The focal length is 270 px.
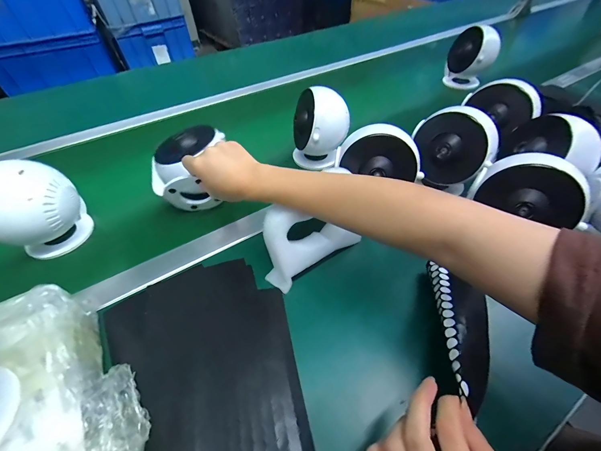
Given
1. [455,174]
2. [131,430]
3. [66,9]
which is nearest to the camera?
[131,430]

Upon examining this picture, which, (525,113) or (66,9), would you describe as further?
(66,9)

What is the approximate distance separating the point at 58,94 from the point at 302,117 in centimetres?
91.6

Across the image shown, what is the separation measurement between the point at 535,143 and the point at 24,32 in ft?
6.837

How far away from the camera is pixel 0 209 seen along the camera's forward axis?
1.028 feet

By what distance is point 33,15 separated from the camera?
1305mm

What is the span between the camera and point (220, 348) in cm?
29.1

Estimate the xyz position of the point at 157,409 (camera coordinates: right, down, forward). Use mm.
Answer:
(-132, 169, 251)

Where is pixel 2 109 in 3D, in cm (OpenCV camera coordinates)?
(-89.5, -34.7, 81.8)

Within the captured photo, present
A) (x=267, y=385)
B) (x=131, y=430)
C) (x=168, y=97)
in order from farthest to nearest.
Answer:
(x=168, y=97), (x=267, y=385), (x=131, y=430)

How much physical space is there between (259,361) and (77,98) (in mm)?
1085

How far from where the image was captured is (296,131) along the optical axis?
0.477m

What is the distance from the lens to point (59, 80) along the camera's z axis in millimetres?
1405

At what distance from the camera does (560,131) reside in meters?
0.338

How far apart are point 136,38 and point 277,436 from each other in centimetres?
198.9

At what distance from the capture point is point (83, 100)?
91.0 centimetres

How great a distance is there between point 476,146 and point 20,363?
1.760 feet

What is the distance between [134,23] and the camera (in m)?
1.476

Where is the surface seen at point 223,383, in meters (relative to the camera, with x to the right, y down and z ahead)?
(-0.075, 0.153, 0.265)

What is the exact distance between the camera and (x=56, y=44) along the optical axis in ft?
4.372

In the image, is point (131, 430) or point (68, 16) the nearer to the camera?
point (131, 430)

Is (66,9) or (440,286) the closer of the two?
(440,286)
